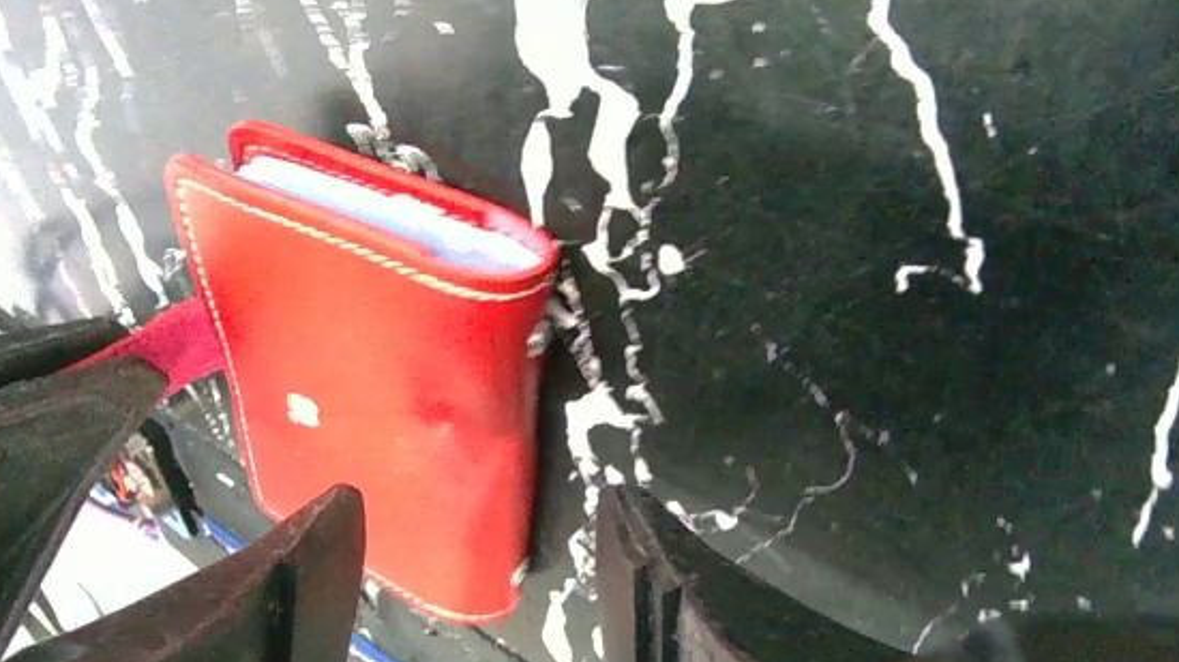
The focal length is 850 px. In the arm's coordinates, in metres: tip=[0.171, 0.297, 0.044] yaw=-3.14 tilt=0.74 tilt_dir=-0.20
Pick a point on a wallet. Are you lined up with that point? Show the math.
Wallet: pixel (367, 309)
Going straight down, the gripper lands at: (574, 417)
Error right in the picture ≈ -0.028 m
Error up in the picture ≈ 0.025 m
Picture right, in the arm's axes = (cos(yaw), sin(yaw)) = (cos(-3.14), sin(-3.14)) = (-1.000, -0.002)
Picture up, in the arm's axes = (-sin(yaw), cos(yaw)) = (0.002, -1.000)
Move = error right × picture right + error up × picture up = -0.028 × (-1.000, -0.002) + 0.025 × (0.002, -1.000) = (0.028, -0.025) m
Target = tip + move = (0.171, 0.297) + (0.028, -0.025) = (0.199, 0.272) m
Distance to move = √(0.028² + (-0.025)²) = 0.038 m
Lined up (within 0.02 m)? 0.038 ≥ 0.02, so no
